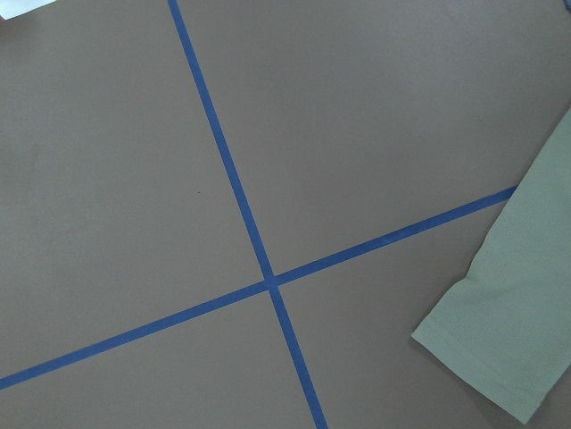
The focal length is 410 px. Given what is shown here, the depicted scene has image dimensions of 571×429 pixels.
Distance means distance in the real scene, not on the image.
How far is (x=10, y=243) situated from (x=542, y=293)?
1.727ft

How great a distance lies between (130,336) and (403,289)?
10.51 inches

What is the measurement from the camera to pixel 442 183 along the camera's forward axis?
0.411 meters

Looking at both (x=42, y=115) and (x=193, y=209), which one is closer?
(x=193, y=209)

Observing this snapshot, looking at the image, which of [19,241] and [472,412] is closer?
[472,412]

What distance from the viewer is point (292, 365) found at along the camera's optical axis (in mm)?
388

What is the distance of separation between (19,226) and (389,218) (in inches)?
15.00

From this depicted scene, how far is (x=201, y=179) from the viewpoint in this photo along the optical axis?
42.9cm

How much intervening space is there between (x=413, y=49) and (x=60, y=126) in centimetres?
39.0

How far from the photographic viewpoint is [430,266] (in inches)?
15.63

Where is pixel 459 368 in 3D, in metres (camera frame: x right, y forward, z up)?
(0.157, 0.375, -0.137)

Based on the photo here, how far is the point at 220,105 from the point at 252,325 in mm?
231

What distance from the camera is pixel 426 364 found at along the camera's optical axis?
38.1 centimetres

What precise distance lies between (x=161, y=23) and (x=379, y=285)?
1.217 feet

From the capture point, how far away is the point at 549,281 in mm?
384

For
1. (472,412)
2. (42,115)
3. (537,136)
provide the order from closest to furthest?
(472,412) < (537,136) < (42,115)

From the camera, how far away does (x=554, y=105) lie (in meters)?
0.419

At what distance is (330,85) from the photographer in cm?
43.9

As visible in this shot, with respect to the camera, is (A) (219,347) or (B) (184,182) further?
(B) (184,182)

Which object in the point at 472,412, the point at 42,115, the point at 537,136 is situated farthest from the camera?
the point at 42,115

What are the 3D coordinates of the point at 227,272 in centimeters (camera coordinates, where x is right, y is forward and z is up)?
(-5.8, 40.9, -5.4)

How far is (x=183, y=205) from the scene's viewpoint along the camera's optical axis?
0.425 meters

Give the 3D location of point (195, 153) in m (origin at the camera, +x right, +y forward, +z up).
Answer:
(-0.094, 0.435, 0.067)
